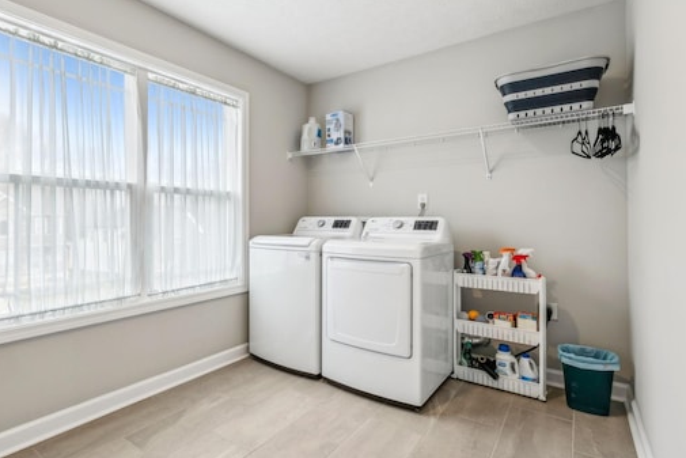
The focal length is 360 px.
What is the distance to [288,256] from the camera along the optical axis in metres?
2.58

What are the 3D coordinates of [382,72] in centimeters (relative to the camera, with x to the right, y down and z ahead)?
(32, -135, 315)

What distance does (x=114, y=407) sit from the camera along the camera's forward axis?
2.00 metres

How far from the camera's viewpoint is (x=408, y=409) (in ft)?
6.96

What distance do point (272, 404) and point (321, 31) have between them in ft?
8.25

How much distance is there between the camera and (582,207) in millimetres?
2388

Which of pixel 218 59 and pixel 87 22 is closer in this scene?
pixel 87 22

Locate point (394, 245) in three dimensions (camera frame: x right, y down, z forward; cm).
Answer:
(30, 10, 219)

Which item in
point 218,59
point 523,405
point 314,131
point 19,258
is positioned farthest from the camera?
point 314,131

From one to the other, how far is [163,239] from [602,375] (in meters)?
2.68

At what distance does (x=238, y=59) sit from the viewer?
2824 millimetres

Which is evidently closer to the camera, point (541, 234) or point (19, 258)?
point (19, 258)

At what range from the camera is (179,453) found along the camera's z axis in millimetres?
1659

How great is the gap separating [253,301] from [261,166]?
1122mm

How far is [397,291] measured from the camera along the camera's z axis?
6.96ft

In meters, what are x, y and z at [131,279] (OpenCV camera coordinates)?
(-1.30, 0.31, 2.13)

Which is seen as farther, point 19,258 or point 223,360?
point 223,360

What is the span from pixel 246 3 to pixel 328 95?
1.34 m

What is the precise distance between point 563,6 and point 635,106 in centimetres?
87

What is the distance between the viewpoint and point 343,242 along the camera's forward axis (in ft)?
7.74

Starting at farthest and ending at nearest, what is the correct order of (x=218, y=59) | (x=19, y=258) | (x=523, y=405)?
(x=218, y=59) → (x=523, y=405) → (x=19, y=258)

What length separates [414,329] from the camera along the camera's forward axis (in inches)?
82.4

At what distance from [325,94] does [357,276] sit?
2.02 m
